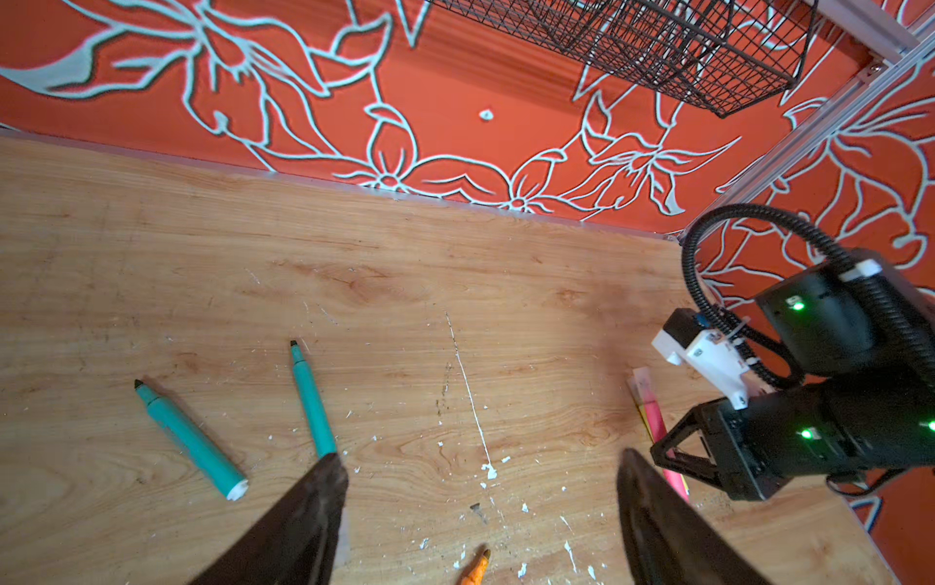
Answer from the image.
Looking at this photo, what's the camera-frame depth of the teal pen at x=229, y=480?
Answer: 25.0 centimetres
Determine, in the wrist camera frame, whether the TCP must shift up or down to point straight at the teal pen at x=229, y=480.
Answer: Down
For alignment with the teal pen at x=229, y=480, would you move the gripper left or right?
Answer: Left
